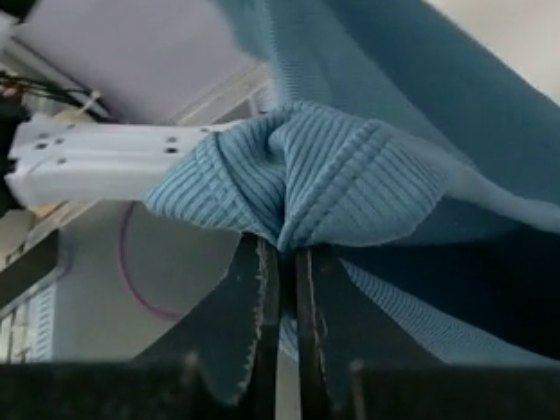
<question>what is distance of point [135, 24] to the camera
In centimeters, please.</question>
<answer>81.2cm, roughly.</answer>
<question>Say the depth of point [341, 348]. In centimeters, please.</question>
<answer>Depth: 8.2cm.</answer>
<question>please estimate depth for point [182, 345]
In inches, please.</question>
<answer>Its depth is about 3.3in.</answer>
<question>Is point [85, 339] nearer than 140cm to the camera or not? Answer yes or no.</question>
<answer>Yes</answer>
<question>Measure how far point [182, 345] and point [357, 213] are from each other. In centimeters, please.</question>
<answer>The distance is about 5.3cm.</answer>
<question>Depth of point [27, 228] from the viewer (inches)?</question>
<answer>Roughly 40.8in.</answer>
